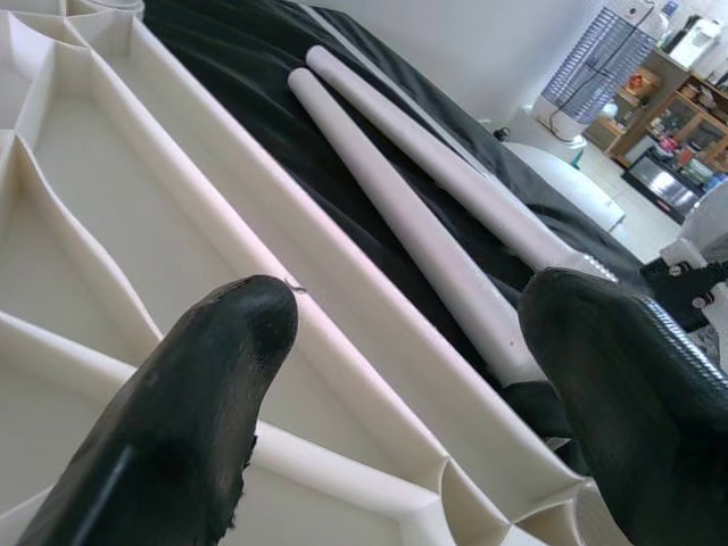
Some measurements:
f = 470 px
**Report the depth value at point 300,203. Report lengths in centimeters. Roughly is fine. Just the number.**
28

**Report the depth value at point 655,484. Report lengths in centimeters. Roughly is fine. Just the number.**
6

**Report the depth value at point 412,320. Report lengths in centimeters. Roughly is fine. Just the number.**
25

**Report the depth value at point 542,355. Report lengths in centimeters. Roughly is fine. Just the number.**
9

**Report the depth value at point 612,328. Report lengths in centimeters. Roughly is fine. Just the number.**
7

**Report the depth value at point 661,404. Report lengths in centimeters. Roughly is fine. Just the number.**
6

